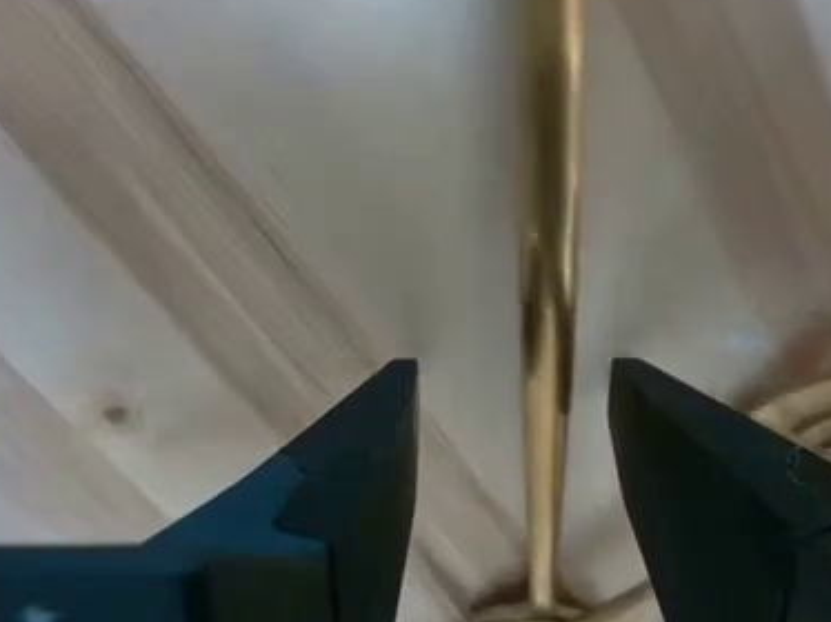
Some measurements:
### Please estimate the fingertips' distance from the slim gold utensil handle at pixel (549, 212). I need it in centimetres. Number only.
2.9

